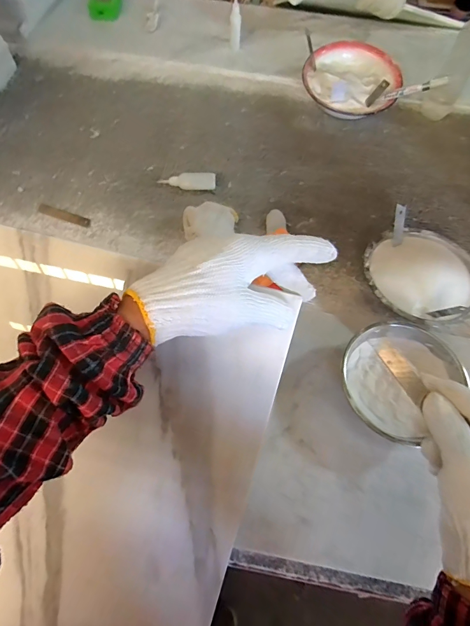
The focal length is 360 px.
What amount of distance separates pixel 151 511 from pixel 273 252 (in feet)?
0.963

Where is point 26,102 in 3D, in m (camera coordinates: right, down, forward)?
(-0.418, -0.422, 0.724)

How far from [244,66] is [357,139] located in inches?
12.19

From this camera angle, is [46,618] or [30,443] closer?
[30,443]

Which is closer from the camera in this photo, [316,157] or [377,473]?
[377,473]

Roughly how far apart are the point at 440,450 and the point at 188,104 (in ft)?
2.471

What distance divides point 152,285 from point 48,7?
1001mm

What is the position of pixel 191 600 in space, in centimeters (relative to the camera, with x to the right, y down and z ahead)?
(-4.8, 31.8, 39.9)

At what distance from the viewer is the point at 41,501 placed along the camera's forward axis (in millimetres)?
393

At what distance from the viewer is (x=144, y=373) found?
13.39 inches

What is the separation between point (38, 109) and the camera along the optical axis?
0.718m

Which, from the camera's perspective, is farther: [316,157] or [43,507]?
[316,157]

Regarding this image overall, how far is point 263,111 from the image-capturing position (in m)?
0.742

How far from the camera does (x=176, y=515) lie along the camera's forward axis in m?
0.374

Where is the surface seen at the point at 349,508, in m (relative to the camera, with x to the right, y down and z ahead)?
(0.128, 0.220, 0.405)

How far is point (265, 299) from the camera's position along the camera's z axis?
286 millimetres

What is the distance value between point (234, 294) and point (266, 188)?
17.22 inches

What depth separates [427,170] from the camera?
26.29 inches

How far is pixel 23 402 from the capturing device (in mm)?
210

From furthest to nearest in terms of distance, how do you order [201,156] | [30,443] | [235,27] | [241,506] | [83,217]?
[235,27] > [201,156] > [83,217] > [241,506] > [30,443]

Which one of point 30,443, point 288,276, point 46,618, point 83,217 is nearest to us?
point 30,443

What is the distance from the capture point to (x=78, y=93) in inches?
29.38

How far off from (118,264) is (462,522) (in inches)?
12.99
